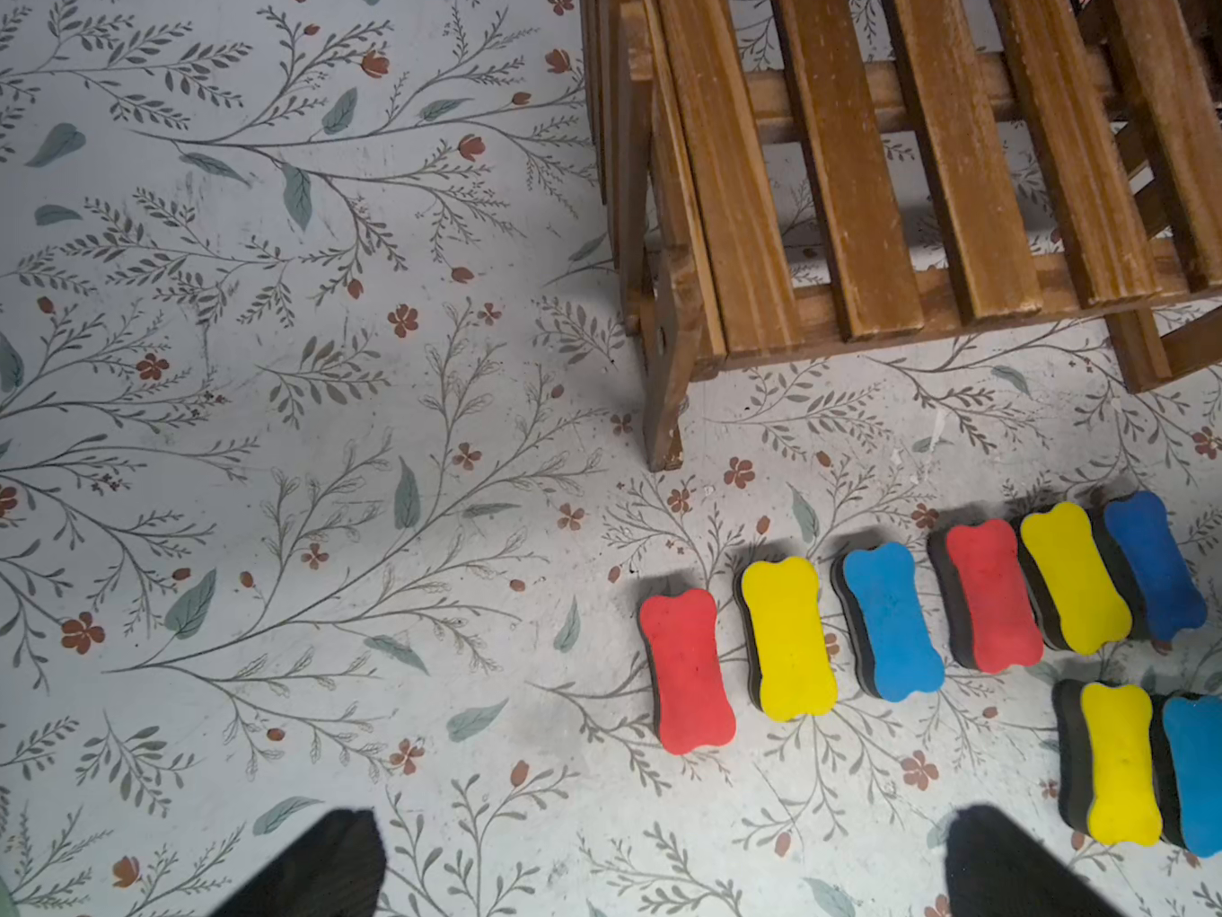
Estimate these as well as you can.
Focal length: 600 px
Prompt: In the actual world, the blue eraser at pixel x=1136, y=516 is how far from the red eraser at pixel x=693, y=711, in cm?
Response: 24.9 centimetres.

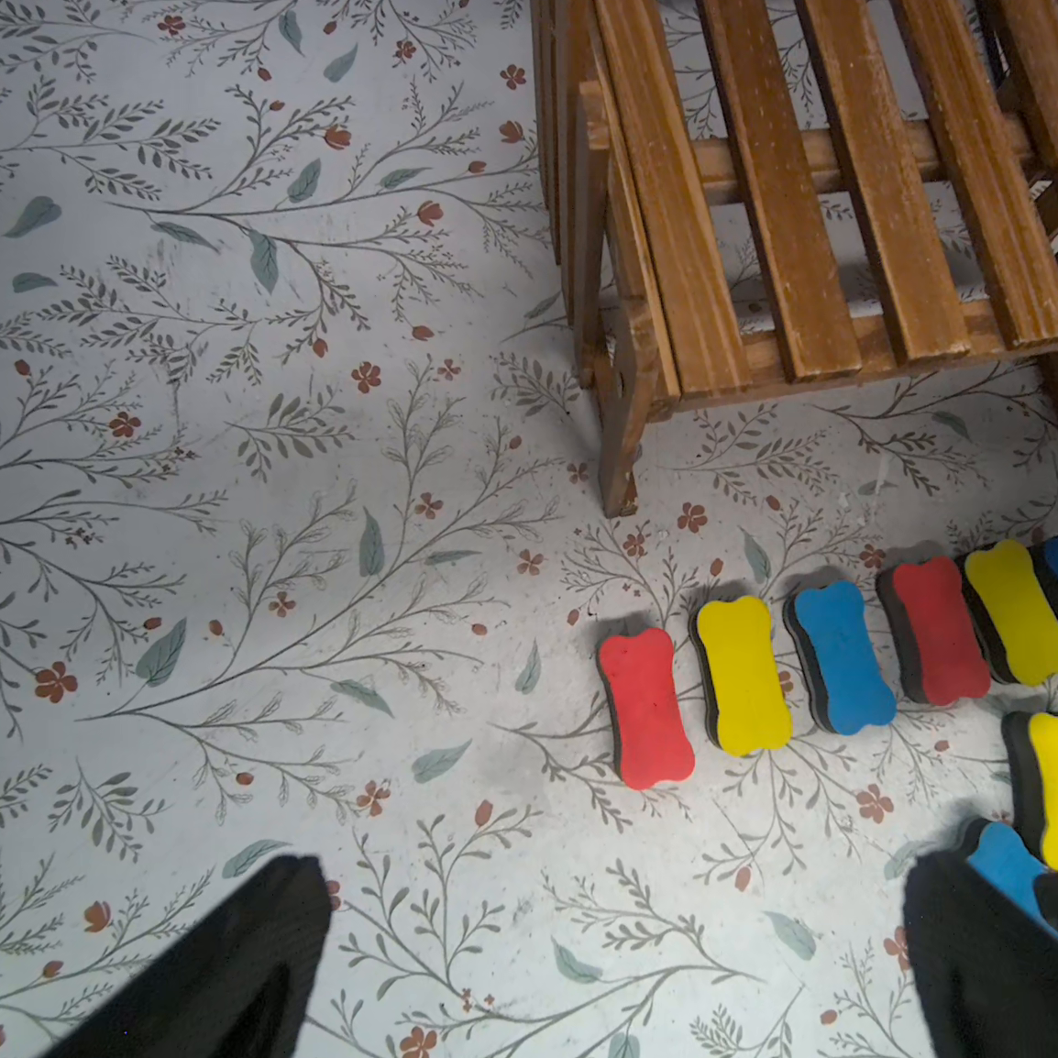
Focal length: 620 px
Prompt: In the actual world, the red eraser at pixel x=651, y=744 is how far from the yellow eraser at pixel x=755, y=725, in cm?
Response: 5.3 centimetres.

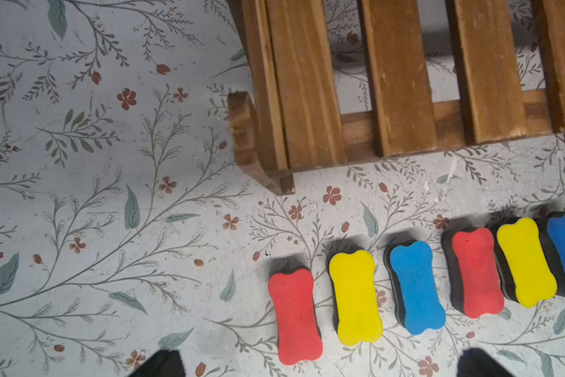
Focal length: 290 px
Prompt: In the actual world, the yellow eraser at pixel x=357, y=320 is how far from the red eraser at pixel x=291, y=288, in cm?
Response: 6.0 centimetres.

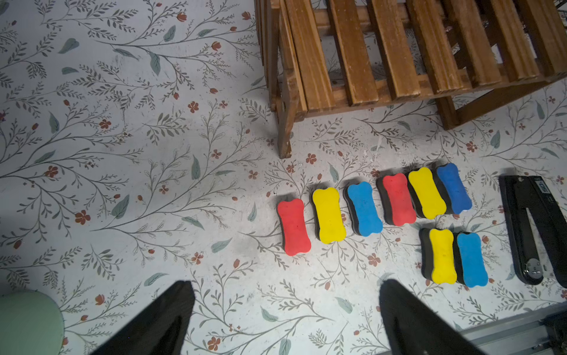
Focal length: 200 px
Prompt: In the actual world, the red eraser at pixel x=290, y=210 is how far from the yellow eraser at pixel x=325, y=197, in cm?
Response: 5.3 centimetres.

